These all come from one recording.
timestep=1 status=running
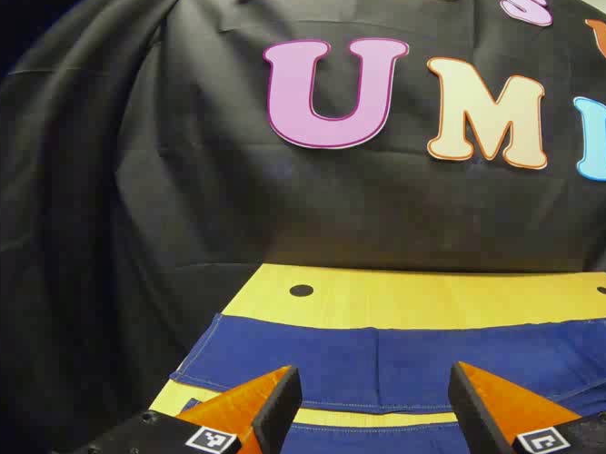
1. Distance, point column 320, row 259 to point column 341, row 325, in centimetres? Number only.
27.6
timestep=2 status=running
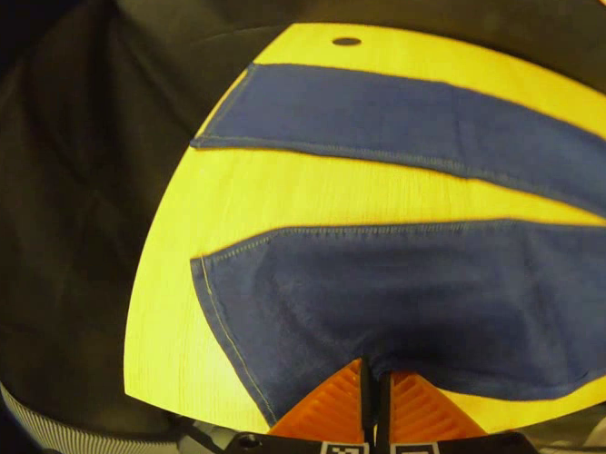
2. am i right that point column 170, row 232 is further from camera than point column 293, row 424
Yes
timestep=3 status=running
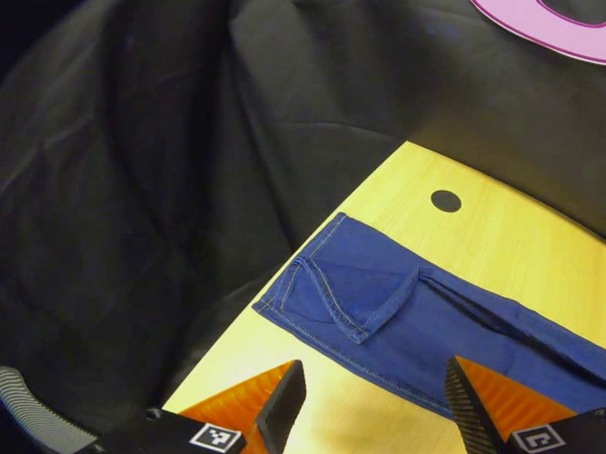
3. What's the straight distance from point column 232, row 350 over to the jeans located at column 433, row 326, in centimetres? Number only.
18.3
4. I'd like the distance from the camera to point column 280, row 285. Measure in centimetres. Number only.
25.7
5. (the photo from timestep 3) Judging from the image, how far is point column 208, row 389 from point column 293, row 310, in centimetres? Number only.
11.6
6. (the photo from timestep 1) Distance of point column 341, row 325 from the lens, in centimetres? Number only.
46.8
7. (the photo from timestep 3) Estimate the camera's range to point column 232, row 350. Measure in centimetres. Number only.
23.1
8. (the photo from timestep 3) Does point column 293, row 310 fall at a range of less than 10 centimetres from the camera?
No
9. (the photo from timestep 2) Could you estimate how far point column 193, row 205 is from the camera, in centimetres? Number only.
23.1
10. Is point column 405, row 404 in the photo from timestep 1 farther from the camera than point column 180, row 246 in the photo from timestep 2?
Yes
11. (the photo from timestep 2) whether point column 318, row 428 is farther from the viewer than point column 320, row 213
No
